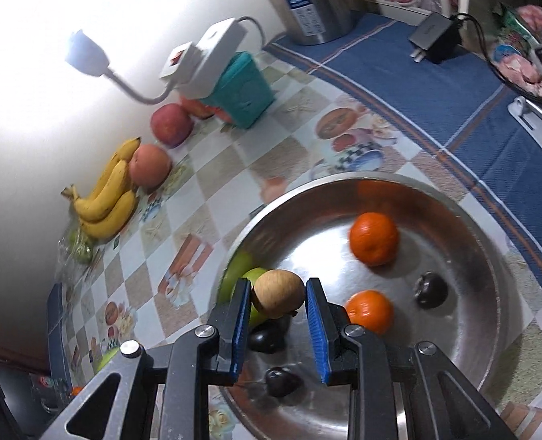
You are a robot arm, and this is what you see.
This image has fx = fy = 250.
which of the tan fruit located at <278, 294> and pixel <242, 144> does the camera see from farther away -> pixel <242, 144>
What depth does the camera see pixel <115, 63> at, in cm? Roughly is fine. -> approx. 32 centimetres
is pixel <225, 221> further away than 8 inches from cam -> yes
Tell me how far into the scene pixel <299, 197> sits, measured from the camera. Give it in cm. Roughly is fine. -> approx. 21 centimetres
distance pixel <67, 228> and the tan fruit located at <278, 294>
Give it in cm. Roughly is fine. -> approx. 65 centimetres
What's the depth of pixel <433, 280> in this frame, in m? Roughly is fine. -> approx. 0.14 metres
